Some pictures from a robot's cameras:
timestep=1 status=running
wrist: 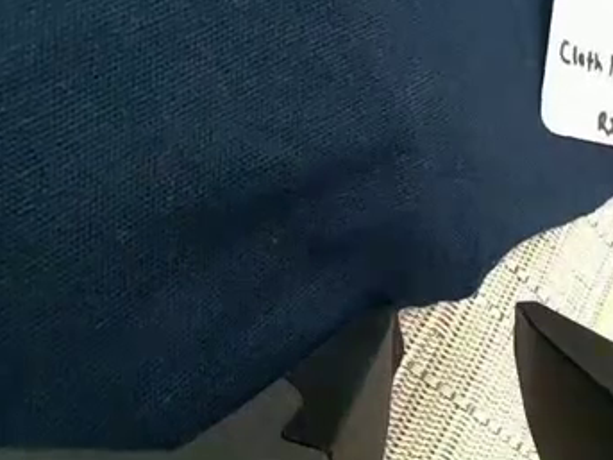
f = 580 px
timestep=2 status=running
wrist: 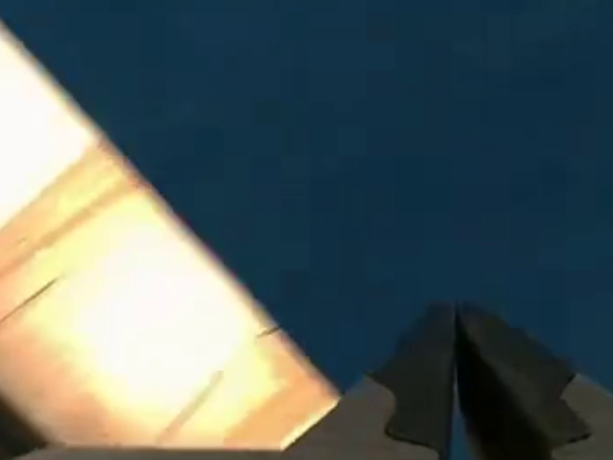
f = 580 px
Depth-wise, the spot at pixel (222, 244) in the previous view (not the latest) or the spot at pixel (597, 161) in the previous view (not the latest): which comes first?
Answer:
The spot at pixel (222, 244) in the previous view (not the latest) is the nearer one.
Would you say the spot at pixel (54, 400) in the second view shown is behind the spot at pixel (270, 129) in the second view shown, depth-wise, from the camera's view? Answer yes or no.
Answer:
Yes.
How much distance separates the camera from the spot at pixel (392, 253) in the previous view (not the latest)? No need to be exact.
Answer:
Somewhere near 106 mm.
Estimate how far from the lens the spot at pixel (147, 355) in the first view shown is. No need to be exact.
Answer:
Close to 90 mm.
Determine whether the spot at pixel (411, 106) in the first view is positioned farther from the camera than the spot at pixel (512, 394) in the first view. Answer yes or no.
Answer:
No.
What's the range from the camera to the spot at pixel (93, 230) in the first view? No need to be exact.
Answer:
85 mm, roughly.
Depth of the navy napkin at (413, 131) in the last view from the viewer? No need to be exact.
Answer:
Somewhere near 131 mm.
